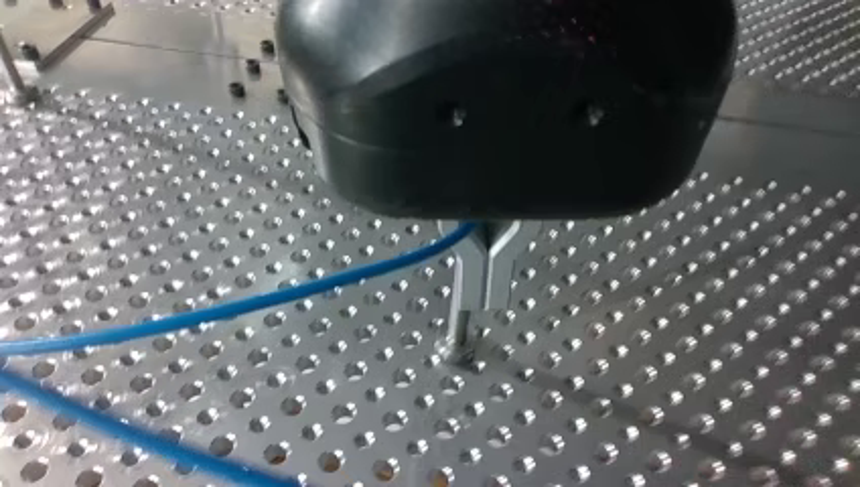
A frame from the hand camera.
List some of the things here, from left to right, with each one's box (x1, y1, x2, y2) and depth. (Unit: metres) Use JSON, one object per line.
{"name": "metal post", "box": [0, 30, 26, 95], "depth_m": 0.359}
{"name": "small black screw", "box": [18, 43, 41, 61], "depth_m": 0.397}

